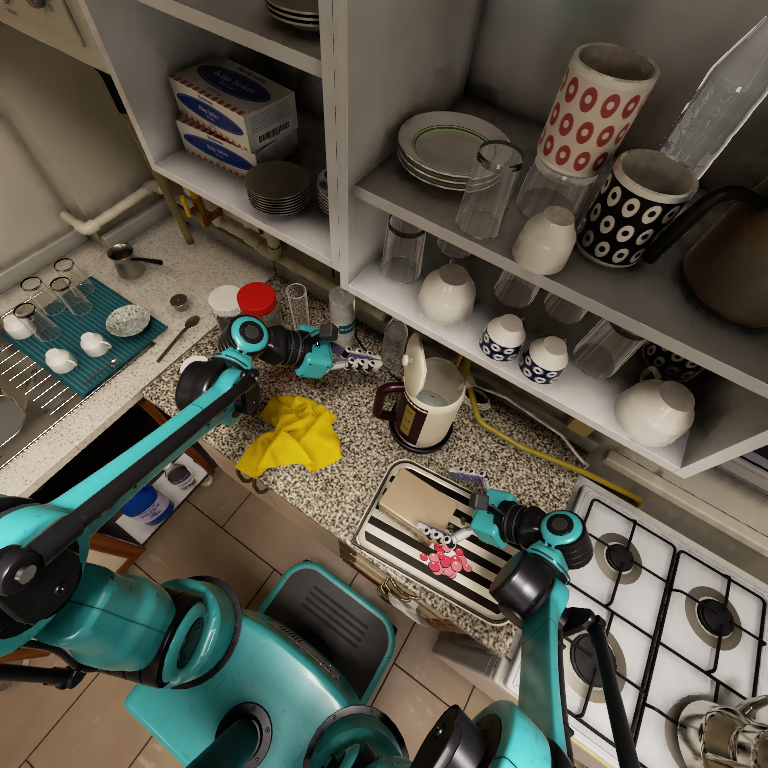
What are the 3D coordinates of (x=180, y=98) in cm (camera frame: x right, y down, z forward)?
(-33.4, -46.9, 65.5)

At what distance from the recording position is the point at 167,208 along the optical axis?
4.616 ft

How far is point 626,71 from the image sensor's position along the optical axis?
0.40 metres

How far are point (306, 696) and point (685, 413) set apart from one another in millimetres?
724

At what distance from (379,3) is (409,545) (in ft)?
3.02

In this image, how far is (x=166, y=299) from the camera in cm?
123.9

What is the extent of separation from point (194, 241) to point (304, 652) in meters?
1.28

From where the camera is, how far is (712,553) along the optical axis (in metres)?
1.04

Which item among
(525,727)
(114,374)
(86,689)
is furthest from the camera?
(86,689)

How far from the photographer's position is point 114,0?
1.758 ft

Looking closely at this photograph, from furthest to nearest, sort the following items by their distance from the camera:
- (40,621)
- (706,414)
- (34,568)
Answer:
(706,414) > (40,621) > (34,568)

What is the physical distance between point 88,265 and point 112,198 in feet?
0.74

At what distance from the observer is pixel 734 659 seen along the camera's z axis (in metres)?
0.88

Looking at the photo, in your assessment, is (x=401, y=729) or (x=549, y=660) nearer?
(x=549, y=660)

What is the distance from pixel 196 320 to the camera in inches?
47.44

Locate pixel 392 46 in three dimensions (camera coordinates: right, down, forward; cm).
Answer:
(0.9, -35.8, 42.3)

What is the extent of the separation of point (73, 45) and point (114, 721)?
1942 millimetres

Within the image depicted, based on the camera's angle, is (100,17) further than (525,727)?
Yes

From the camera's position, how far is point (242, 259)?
4.421 ft

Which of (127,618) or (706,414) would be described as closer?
(127,618)

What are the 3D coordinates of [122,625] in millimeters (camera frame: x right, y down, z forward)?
(-282, 261, 431)

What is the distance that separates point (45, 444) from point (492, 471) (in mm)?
1122

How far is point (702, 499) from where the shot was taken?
100.0cm
